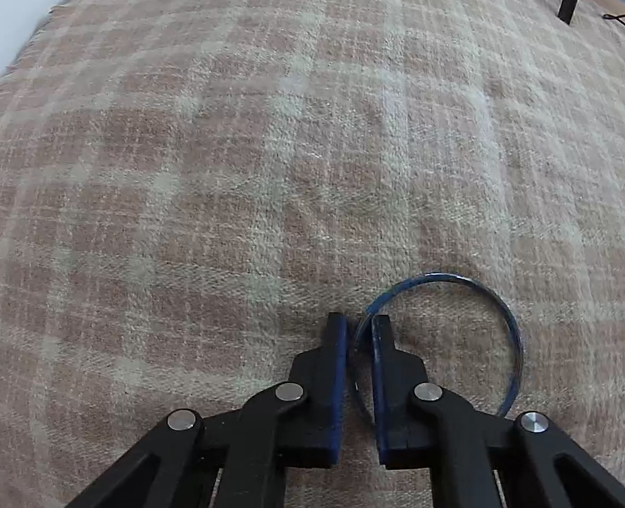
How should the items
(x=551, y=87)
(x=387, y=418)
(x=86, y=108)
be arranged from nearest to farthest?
(x=387, y=418), (x=86, y=108), (x=551, y=87)

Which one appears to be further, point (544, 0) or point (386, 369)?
point (544, 0)

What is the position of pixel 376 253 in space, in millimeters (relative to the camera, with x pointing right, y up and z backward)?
(24, 0, -129)

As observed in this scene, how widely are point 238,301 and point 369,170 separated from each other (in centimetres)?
7.4

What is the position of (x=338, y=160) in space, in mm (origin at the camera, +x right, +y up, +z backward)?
(10, 39, -140)

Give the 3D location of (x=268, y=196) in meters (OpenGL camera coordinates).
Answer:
(-0.017, 0.022, -0.134)

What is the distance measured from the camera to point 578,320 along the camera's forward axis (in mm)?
121

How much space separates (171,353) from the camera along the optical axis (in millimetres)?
115

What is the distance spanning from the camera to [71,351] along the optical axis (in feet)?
0.369

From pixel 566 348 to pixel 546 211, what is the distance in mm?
66

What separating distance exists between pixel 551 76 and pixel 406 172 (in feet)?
0.500

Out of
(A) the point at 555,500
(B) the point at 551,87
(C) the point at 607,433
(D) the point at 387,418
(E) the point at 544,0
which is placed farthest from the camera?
(E) the point at 544,0

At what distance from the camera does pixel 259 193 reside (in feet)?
0.439

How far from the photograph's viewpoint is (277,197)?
134 mm

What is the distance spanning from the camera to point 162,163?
13.6 cm

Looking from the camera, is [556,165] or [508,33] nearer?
[556,165]

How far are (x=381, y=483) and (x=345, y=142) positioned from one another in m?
0.137

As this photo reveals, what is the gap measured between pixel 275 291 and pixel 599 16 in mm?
470

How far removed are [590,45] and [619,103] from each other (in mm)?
80

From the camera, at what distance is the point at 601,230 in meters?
0.136

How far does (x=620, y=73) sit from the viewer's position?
0.618 feet

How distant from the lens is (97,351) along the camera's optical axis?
0.372 feet

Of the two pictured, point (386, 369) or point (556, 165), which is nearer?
point (386, 369)
